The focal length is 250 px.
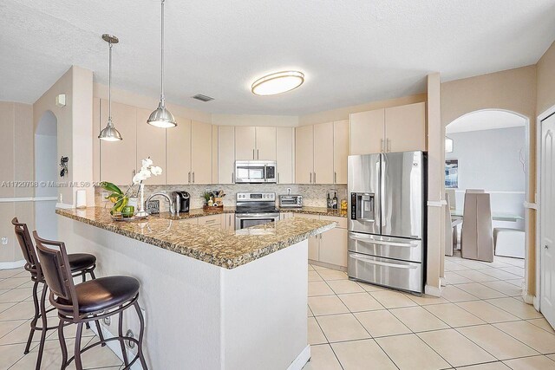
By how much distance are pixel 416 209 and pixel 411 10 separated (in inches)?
81.5

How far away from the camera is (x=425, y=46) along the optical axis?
2.30 m

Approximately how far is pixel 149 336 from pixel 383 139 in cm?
330

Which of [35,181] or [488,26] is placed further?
[35,181]

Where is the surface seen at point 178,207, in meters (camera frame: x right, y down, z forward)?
(-1.58, 0.36, 4.04)

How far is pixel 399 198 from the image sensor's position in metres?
3.10

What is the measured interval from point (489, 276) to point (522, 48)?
2.95 m

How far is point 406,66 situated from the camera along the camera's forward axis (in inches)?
106

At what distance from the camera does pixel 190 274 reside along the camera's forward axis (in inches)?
53.2

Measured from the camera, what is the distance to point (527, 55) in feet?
8.18

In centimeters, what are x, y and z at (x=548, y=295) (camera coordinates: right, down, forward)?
(255, 105, 239)

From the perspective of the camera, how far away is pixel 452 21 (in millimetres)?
1932

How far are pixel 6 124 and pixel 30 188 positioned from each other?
1041 mm

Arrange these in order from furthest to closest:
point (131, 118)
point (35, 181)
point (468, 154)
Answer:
point (468, 154) → point (35, 181) → point (131, 118)

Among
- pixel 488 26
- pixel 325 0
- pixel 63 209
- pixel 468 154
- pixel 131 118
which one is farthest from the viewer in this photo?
pixel 468 154

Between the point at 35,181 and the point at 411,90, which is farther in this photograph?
the point at 35,181

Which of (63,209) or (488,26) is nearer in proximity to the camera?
(488,26)

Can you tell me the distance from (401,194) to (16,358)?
387cm

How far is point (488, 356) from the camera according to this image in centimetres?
197

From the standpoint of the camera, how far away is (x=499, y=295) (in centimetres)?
301

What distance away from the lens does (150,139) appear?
3.58 meters

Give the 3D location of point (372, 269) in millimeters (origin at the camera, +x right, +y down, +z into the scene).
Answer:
(1245, 1103, 3328)

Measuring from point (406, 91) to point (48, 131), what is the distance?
18.2 ft
